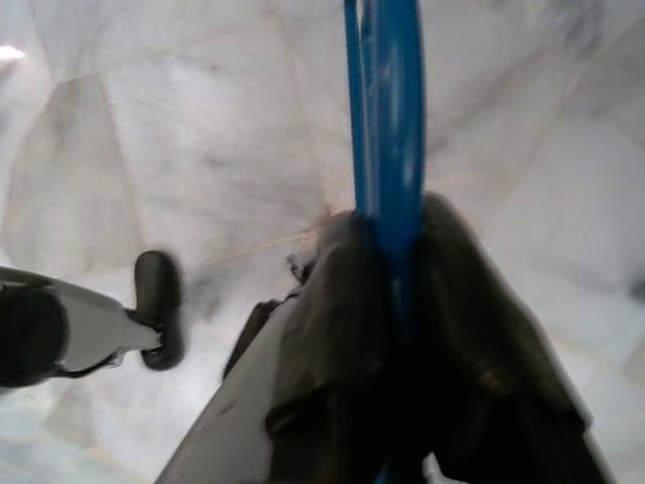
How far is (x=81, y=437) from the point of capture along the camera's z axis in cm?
69.9

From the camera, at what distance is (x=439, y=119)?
2.114ft

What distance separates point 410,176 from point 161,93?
70.7cm

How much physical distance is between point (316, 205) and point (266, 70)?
23.6cm

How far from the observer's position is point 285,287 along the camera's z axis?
0.67 m

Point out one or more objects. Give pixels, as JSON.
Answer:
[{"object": "hanger", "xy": [383, 121]}]

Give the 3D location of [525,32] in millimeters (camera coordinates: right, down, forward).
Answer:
(324, -326, 638)

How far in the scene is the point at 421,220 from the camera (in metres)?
0.07

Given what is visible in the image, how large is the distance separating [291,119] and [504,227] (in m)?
0.38

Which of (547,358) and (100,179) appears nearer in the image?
(547,358)

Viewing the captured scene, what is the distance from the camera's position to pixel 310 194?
0.66 metres

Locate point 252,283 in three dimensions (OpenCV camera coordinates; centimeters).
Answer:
(-11.2, 7.5, 66.8)

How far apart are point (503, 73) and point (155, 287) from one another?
25.54 inches

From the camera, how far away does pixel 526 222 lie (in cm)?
63.9

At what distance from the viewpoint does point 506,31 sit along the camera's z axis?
2.099ft

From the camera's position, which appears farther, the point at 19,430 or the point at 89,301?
the point at 19,430

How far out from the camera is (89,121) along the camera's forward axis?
0.69m

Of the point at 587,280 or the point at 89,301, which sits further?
the point at 587,280
